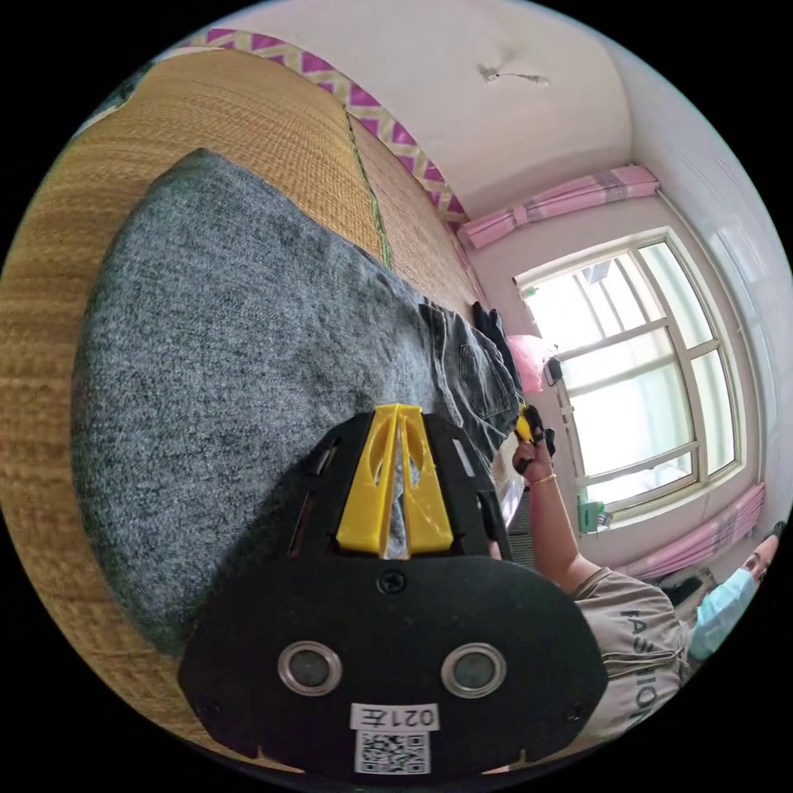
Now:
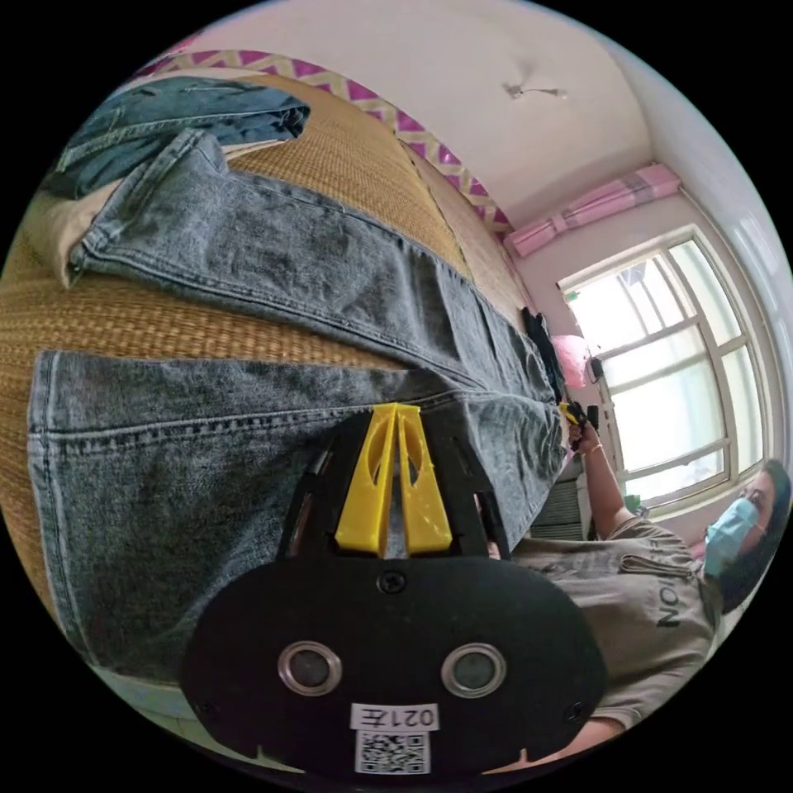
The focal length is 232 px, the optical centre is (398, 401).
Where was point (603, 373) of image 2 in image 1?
[561, 375]
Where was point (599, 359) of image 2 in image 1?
[557, 360]
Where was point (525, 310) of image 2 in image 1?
[477, 305]
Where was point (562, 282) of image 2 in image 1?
[519, 277]
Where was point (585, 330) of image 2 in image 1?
[542, 329]
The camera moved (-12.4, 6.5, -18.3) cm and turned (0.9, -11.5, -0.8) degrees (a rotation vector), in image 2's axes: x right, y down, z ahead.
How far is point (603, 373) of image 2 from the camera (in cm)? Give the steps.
Match in image 1: (561, 375)
Lens distortion: too large to triangulate
Depth by eye ~ 128.0 cm
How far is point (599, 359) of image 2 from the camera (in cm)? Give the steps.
Match in image 1: (557, 360)
Lens distortion: too large to triangulate
Depth by eye ~ 131.3 cm
